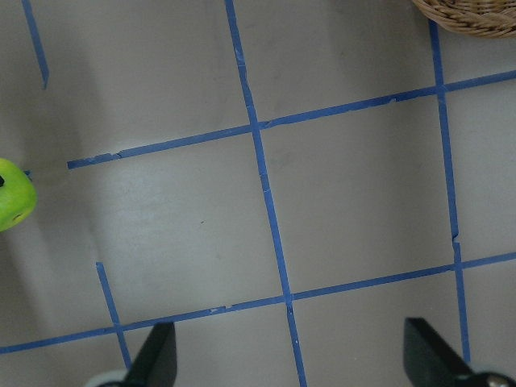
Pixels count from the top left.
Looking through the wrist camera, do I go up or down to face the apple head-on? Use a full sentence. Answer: In my own camera frame, to point at the apple I have to go up.
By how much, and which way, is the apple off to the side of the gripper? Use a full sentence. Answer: The side offset from the fingertips to the apple works out to 28.1 cm to the left.
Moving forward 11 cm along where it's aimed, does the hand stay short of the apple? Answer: yes
